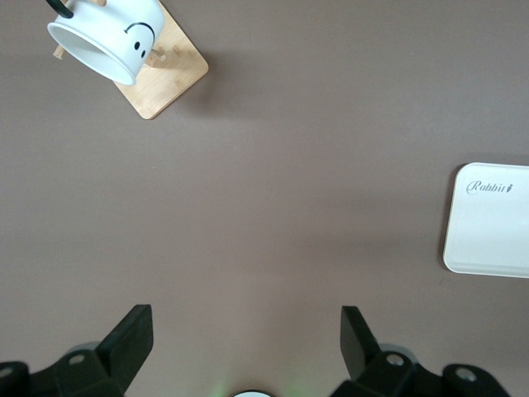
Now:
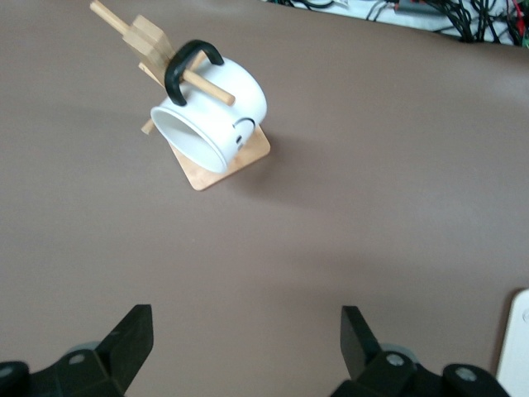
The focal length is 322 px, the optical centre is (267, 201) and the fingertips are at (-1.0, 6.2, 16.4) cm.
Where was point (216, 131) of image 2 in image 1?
[113, 41]
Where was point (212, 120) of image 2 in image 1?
[102, 28]
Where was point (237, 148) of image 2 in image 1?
[140, 56]
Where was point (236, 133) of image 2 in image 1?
[131, 39]
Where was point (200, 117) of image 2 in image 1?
[91, 28]
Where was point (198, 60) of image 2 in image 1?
out of view
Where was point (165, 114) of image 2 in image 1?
[61, 30]
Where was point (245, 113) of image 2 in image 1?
[135, 18]
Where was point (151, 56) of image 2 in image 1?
out of view
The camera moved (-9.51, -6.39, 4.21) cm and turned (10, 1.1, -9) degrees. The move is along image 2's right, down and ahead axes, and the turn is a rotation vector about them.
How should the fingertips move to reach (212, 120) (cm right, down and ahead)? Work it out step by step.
Match in image 1: (102, 28)
Lens distortion: small
With the camera's turn undone = (102, 28) rotated by (-10, -1.1, 9) degrees = (130, 72)
Parallax in x = 130 - 212 = -82 px
Pixels from centre = 130 - 267 = -137 px
Depth = (focal length * move right - pixels from centre * move ahead) / parallax = (322 * (-9.51) - (-137) * 4.21) / (-82) = (-3062.22 - (-576.77)) / (-82) = -2485.45 / (-82) = 30.3 cm
Right of the camera = (x - centre x) * depth / focal length = (212 - 267) * 30.3 / 322 = -5.2 cm
Down from the camera = (y - centre y) * depth / focal length = (120 - 201) * 30.3 / 322 = -7.6 cm
Offset = (right, down, depth) - fingertips = (-5.2, -7.6, 30.3) - (-1.0, 6.2, 16.4) = (-4.2, -13.8, 13.9) cm
Is that point where the fingertips would close? no
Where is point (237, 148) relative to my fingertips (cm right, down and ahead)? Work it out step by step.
Match in image 1: (140, 56)
Lens distortion: small
With the camera's turn undone = (140, 56) rotated by (-10, -1.1, 9) degrees = (160, 101)
Parallax in x = 160 - 237 = -77 px
Pixels from centre = 160 - 267 = -107 px
Depth = (focal length * move right - pixels from centre * move ahead) / parallax = (322 * (-9.51) - (-107) * 4.21) / (-77) = (-3062.22 - (-450.47)) / (-77) = -2611.75 / (-77) = 33.9 cm
Right of the camera = (x - centre x) * depth / focal length = (237 - 267) * 33.9 / 322 = -3.2 cm
Down from the camera = (y - centre y) * depth / focal length = (148 - 201) * 33.9 / 322 = -5.6 cm
Offset = (right, down, depth) - fingertips = (-3.2, -5.6, 33.9) - (-1.0, 6.2, 16.4) = (-2.2, -11.8, 17.5) cm
Is that point where the fingertips would close? no
